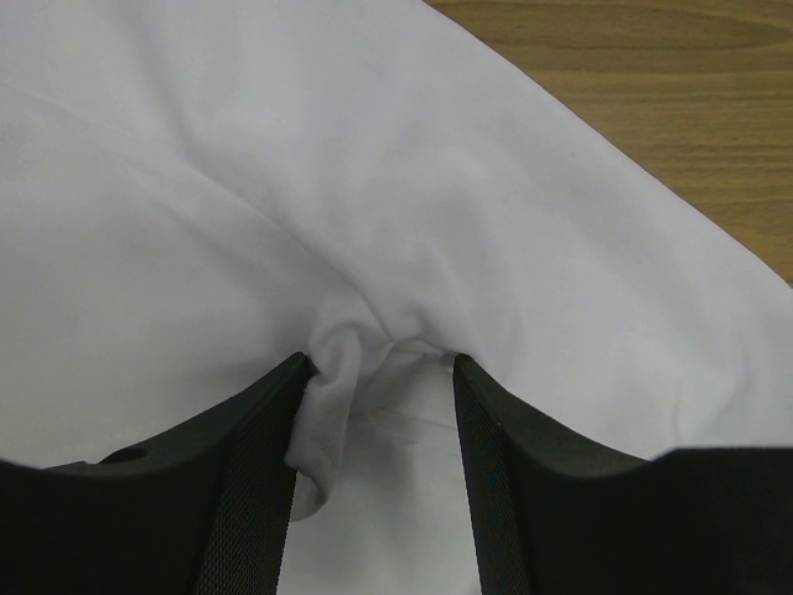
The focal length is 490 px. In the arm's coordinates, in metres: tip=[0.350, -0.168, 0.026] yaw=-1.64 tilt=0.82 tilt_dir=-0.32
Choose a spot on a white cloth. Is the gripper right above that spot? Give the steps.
White cloth: pixel (245, 182)
Spot straight below the gripper: (377, 363)
Gap right in the image ≈ -0.038 m
Gap up in the image ≈ 0.055 m
Image right, in the arm's axes = (cos(yaw), sin(yaw)) = (cos(-1.64), sin(-1.64)) = (-0.069, -0.998)
Image up, in the arm's axes = (-sin(yaw), cos(yaw)) = (0.998, -0.069)
Move = gap right · image right + gap up · image up = -0.038 · (-0.069, -0.998) + 0.055 · (0.998, -0.069) = (0.058, 0.034) m
Goal = tip + move = (0.350, -0.168) + (0.058, 0.034) = (0.408, -0.134) m
Length of the move = √(0.058² + 0.034²) = 0.067 m
Lined up (within 0.02 m)? 0.067 ≥ 0.02, so no
